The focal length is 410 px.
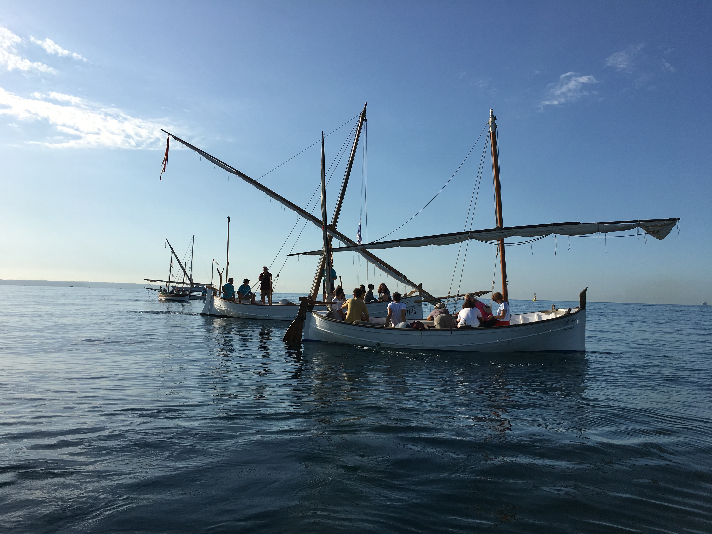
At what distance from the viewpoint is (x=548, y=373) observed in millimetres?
11570

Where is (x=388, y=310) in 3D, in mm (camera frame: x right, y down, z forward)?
(1274, 1704, 16297)

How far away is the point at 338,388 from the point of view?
29.5ft

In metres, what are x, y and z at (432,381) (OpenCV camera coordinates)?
(1.86, 2.77, 10.05)

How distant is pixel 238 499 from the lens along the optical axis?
3787 millimetres

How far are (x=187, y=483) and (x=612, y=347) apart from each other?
20.7 meters

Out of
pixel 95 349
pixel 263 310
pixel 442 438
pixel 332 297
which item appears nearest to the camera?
pixel 442 438

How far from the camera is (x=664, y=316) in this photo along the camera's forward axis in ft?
215

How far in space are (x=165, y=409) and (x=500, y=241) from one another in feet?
51.7

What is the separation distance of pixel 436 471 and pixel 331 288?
15.1m

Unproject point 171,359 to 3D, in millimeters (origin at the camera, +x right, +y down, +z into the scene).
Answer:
(-5561, 2798, 12523)

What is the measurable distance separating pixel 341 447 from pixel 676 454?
4.37 meters

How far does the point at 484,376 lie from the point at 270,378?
5.47 meters

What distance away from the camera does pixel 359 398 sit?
26.2 ft

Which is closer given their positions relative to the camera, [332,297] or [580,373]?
[580,373]

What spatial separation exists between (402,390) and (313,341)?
356 inches

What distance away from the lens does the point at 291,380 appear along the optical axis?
9703mm

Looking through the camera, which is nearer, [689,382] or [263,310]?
[689,382]

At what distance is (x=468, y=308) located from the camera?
14.1 metres

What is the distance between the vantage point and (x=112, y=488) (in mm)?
3910

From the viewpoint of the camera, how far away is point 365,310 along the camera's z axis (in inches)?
643

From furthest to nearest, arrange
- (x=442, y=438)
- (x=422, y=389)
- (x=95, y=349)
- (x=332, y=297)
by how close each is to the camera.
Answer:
(x=332, y=297) > (x=95, y=349) > (x=422, y=389) > (x=442, y=438)

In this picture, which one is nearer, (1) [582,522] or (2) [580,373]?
(1) [582,522]
